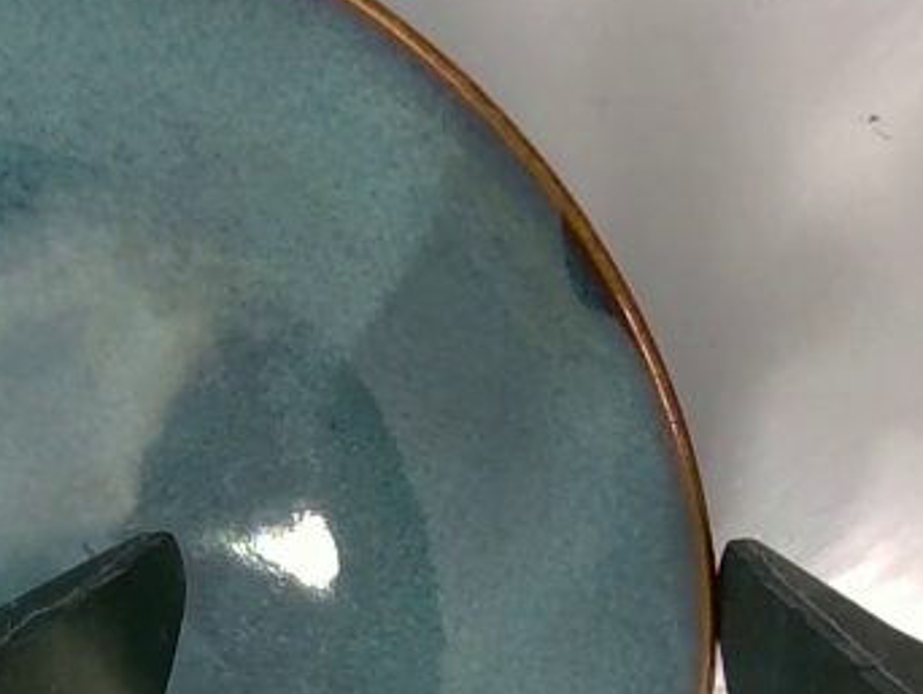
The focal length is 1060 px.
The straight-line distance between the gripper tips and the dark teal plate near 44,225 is 0.095 m.
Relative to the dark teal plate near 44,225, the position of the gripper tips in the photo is lower.
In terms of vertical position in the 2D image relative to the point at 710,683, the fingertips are further up.
